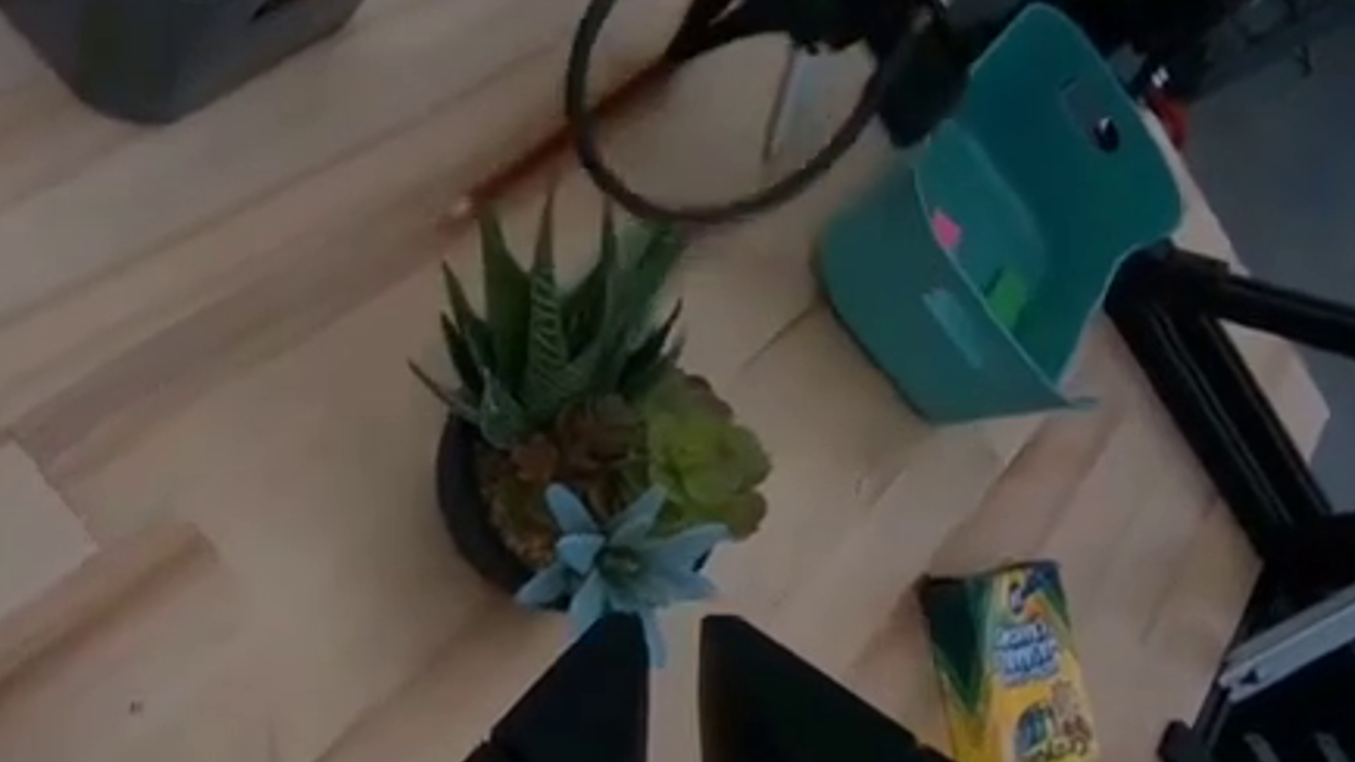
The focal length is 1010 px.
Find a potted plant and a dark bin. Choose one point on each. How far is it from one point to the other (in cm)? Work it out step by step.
Potted plant: pixel (597, 460), depth ≈ 28.3 cm
Dark bin: pixel (154, 45), depth ≈ 29.5 cm
Offset across the image ≈ 17.9 cm
Depth offset = 29.5 − 28.3 = 1.2 cm
Straight-line distance = √(offset across the image² + depth offset²) = √(17.9² + 1.2²) = 17.9 cm
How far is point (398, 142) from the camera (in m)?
0.389
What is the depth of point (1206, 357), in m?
0.642
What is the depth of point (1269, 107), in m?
2.844
